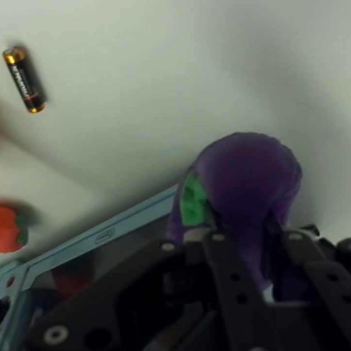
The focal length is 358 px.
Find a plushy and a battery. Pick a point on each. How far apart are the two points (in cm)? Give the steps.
Plushy: pixel (252, 171), depth ≈ 15.7 cm
Battery: pixel (22, 80), depth ≈ 25.7 cm
Gap in the image plane ≈ 15.6 cm
Depth gap = 25.7 − 15.7 = 10.0 cm
Total distance = √(gap in the image plane² + depth gap²) = √(15.6² + 10.0²) = 18.5 cm
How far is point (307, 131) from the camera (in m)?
0.29
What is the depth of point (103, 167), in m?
0.33
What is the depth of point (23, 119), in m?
0.30
